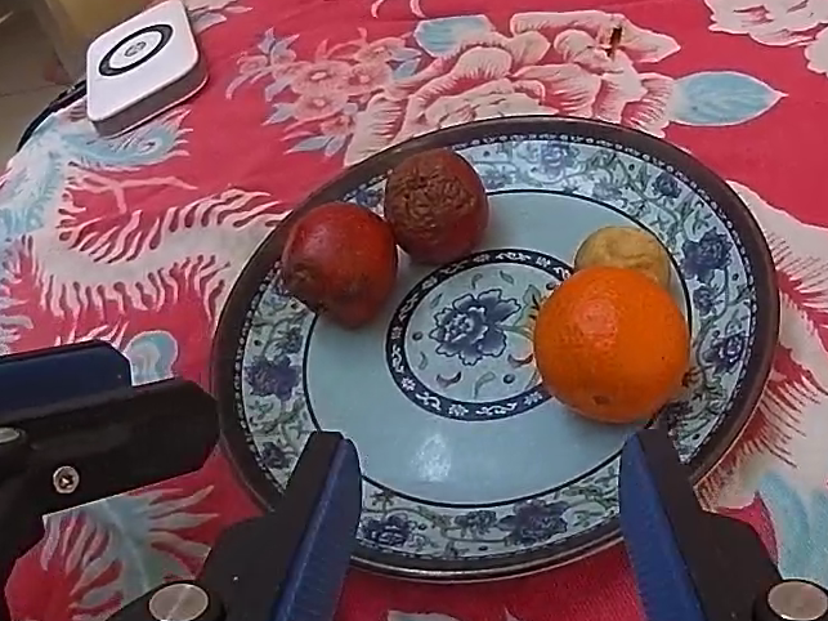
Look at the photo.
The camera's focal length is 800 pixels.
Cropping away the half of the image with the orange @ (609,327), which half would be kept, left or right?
Left.
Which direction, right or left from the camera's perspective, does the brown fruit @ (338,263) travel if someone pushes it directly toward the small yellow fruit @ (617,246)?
Right.
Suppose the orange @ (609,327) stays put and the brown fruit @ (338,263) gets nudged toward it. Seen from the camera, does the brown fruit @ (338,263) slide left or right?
Right.
